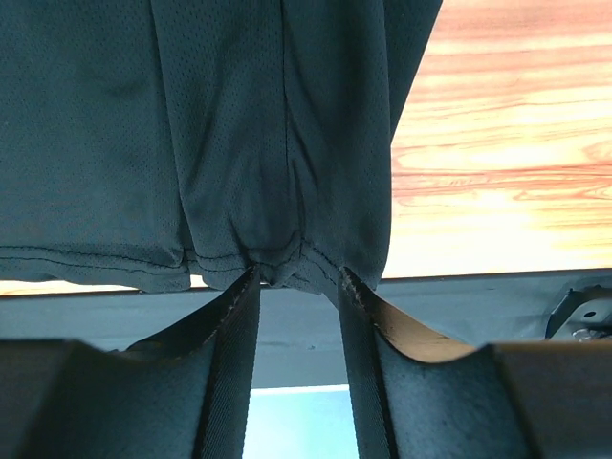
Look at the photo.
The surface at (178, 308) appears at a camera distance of 20.5 centimeters.
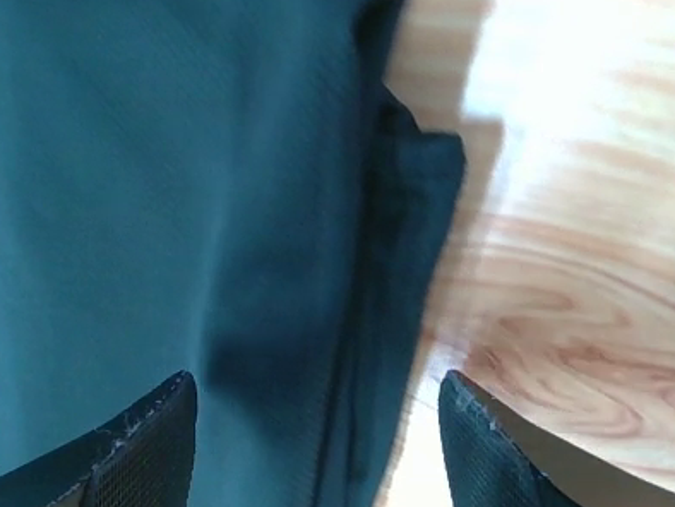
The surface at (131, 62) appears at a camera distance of 15.9 centimeters.
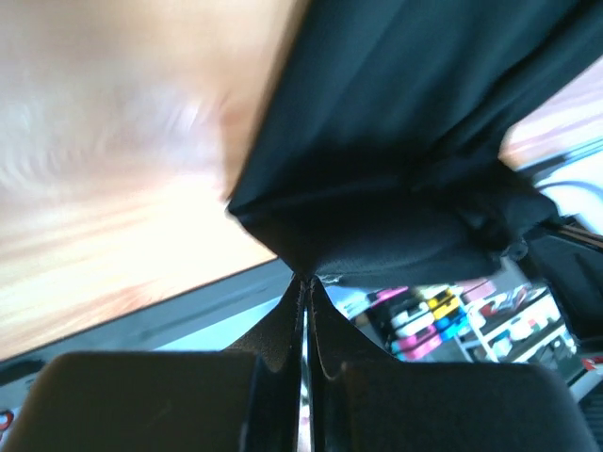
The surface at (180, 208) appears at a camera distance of 16.3 centimeters.
